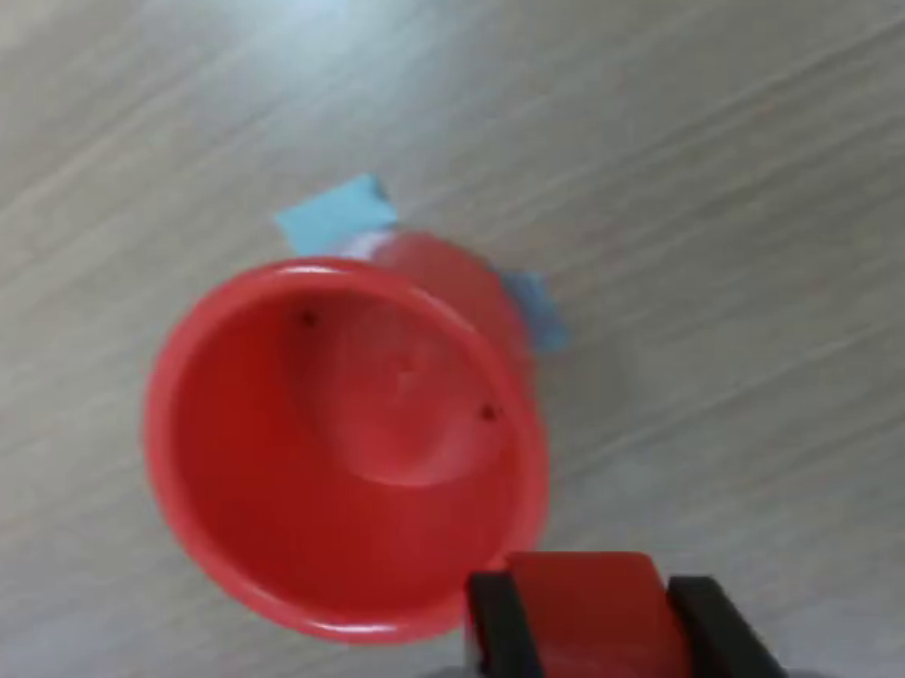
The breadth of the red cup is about 0.093 m.
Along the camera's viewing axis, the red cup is 0.295 m out.
